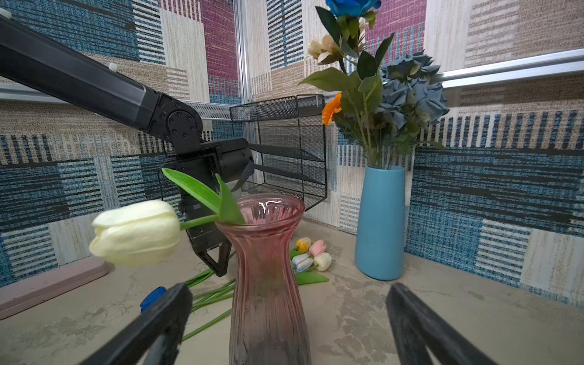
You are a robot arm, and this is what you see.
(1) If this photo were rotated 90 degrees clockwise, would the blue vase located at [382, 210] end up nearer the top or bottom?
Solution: Bottom
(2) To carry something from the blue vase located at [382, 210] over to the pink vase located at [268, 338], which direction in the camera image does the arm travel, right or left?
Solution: Left
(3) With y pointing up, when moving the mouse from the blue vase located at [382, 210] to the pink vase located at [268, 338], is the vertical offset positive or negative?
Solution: Negative
